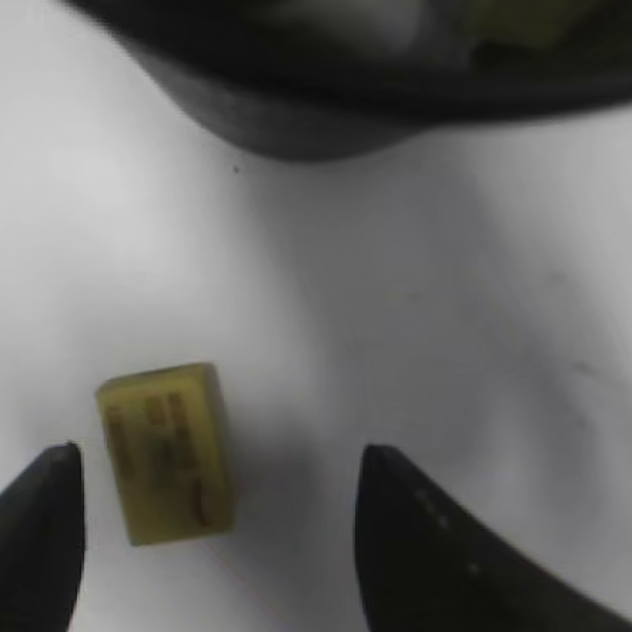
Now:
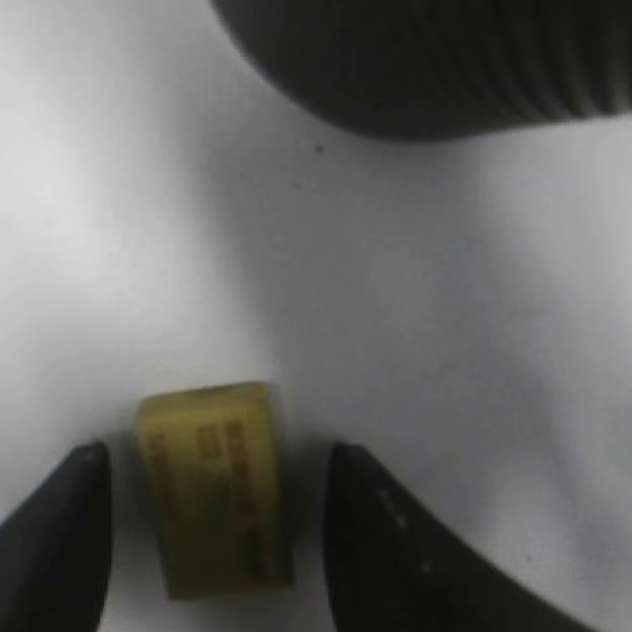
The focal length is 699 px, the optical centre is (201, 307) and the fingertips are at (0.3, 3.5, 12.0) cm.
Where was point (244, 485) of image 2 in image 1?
[187, 445]
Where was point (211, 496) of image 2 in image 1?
[158, 455]
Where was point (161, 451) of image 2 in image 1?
[117, 420]
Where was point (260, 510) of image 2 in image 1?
[202, 466]
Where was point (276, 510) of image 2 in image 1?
[218, 466]
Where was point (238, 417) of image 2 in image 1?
[179, 389]
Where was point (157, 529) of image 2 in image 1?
[118, 485]
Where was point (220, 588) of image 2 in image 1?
[171, 533]
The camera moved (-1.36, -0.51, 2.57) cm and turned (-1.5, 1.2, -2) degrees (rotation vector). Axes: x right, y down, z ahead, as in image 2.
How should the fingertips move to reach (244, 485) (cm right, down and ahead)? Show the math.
Match in image 1: (187, 445)
Lens distortion: small
With the camera's turn undone = (187, 445) rotated by (1.5, -1.2, 2) degrees = (168, 425)
Shift in x = 168 - 244 = -76 px
Pixels from centre = 168 - 201 = -33 px
Depth = (focal length * move right - pixels from centre * move ahead) / shift = (699 * (-1.36) - (-33) * 2.57) / (-76) = (-950.64 - (-84.81)) / (-76) = -865.83 / (-76) = 11.4 cm
Right of the camera = (x - centre x) * depth / focal length = (244 - 201) * 11.4 / 699 = 0.7 cm
Down from the camera = (y - centre y) * depth / focal length = (485 - 307) * 11.4 / 699 = 2.9 cm
Offset = (right, down, depth) - fingertips = (0.7, 2.9, 11.4) - (0.3, 3.5, 12.0) = (0.4, -0.6, -0.6) cm
Would closing now pinch that exact spot? yes
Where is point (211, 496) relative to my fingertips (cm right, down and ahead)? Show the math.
Match in image 1: (158, 455)
Lens distortion: small
With the camera's turn undone = (158, 455) rotated by (1.5, -1.2, 2) degrees = (139, 434)
Shift in x = 139 - 211 = -72 px
Pixels from centre = 139 - 201 = -62 px
Depth = (focal length * move right - pixels from centre * move ahead) / shift = (699 * (-1.36) - (-62) * 2.57) / (-72) = (-950.64 - (-159.34)) / (-72) = -791.3 / (-72) = 11.0 cm
Right of the camera = (x - centre x) * depth / focal length = (211 - 201) * 11.0 / 699 = 0.2 cm
Down from the camera = (y - centre y) * depth / focal length = (496 - 307) * 11.0 / 699 = 3.0 cm
Offset = (right, down, depth) - fingertips = (0.2, 3.0, 11.0) - (0.3, 3.5, 12.0) = (-0.1, -0.5, -1.0) cm
Would closing now pinch that exact spot? yes
